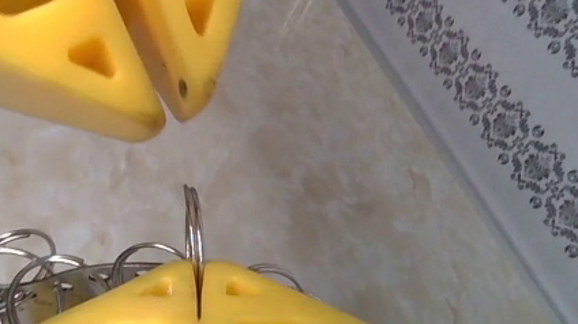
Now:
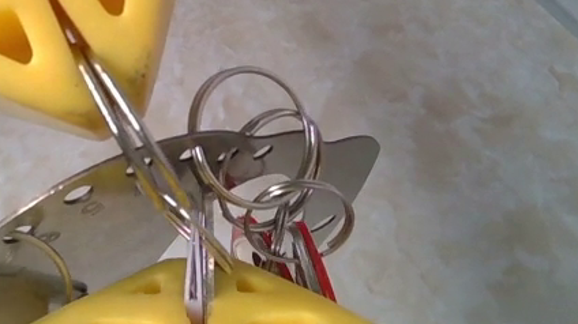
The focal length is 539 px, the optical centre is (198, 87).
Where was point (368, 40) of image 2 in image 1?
[265, 116]
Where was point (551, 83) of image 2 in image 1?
[407, 181]
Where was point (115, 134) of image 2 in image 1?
moved
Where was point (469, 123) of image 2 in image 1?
[338, 207]
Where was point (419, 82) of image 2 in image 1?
[302, 163]
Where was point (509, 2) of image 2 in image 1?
[385, 103]
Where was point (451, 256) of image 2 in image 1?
out of view
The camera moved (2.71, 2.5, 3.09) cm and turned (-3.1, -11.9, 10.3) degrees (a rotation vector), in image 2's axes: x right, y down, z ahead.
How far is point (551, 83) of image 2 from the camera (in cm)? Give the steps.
Match in image 1: (407, 181)
Lens distortion: small
Corrected for the turn = (407, 181) rotated by (3.1, 11.9, -10.3) degrees = (560, 107)
Shift in y = 107 - 83 = 24 px
Pixels from centre = 107 - 87 = 20 px
Depth = (focal length * move down - pixels from centre * move ahead) / shift = (539 * 2.5 - 20 * 3.09) / 24 = (1347.5 - 61.8) / 24 = 1285.7 / 24 = 53.6 cm
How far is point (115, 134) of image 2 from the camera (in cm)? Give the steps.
Match in image 1: it moved, so can't triangulate
Depth: about 6.3 cm
